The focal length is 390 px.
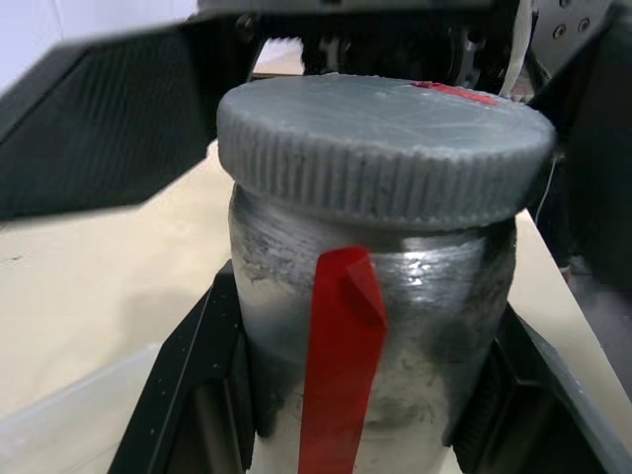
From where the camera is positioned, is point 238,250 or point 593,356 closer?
point 238,250

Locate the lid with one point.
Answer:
(384, 146)

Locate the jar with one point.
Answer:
[370,347]

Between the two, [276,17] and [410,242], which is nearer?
[410,242]

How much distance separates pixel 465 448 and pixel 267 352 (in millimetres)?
39

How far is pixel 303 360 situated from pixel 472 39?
3.59 inches

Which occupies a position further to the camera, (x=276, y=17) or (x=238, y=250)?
(x=276, y=17)

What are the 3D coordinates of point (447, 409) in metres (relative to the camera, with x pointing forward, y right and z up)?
(0.062, 0.021, -0.028)

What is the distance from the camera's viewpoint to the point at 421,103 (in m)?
0.07

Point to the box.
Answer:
[68, 434]

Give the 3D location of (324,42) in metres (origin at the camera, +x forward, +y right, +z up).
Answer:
(0.093, 0.002, 0.047)

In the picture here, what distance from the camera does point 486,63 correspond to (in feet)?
0.34

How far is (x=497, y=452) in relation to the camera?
6.2 centimetres

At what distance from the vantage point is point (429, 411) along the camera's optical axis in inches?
2.40

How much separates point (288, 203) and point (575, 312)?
1.080 ft

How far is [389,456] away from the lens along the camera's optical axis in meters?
0.06

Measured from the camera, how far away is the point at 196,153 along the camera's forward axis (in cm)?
7.5

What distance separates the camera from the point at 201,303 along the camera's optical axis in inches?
2.72

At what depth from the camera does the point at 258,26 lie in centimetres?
8.6

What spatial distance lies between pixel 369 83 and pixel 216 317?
0.05m
